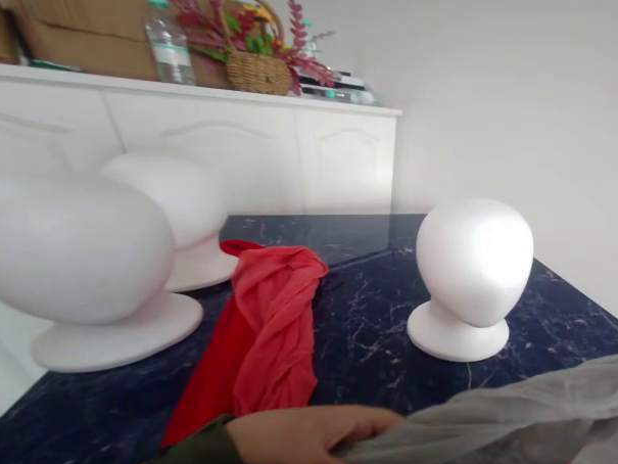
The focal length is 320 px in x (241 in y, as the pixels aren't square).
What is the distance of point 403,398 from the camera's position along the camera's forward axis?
0.380 metres

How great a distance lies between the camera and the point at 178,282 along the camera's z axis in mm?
641

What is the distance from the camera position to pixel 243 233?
0.949 meters

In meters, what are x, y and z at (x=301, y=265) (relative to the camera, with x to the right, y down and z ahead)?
(-0.010, 0.085, 0.682)

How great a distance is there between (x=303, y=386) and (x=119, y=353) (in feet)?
0.685

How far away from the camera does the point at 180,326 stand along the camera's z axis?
55.8 cm

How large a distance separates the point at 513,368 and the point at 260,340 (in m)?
0.345

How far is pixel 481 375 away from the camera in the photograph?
38.2cm

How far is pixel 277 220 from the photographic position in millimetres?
1033

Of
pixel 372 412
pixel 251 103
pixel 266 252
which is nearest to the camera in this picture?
pixel 372 412

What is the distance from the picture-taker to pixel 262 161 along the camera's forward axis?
1095 millimetres

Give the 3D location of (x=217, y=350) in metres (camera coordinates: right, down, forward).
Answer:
(-0.105, 0.202, 0.507)

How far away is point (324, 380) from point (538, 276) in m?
0.505

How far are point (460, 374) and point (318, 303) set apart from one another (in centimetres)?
28.6

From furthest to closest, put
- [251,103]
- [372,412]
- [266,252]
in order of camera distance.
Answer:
[251,103]
[266,252]
[372,412]

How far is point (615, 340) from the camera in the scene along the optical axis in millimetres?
385

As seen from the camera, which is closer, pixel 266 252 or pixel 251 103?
pixel 266 252

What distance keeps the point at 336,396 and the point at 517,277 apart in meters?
0.290

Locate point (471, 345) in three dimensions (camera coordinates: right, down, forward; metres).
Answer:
(0.215, 0.216, 0.411)

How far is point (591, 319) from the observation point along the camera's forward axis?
1.449 ft

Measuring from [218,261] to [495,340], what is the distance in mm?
515
